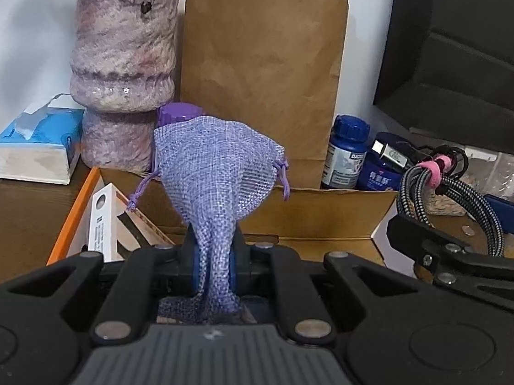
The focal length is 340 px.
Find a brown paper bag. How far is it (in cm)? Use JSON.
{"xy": [263, 46], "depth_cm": 38.7}
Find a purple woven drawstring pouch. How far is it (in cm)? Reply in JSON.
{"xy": [217, 168], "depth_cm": 15.0}
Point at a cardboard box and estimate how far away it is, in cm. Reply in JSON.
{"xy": [319, 221], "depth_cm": 34.8}
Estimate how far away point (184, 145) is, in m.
0.169
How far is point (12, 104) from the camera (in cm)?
51.5
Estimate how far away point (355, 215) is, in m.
0.348
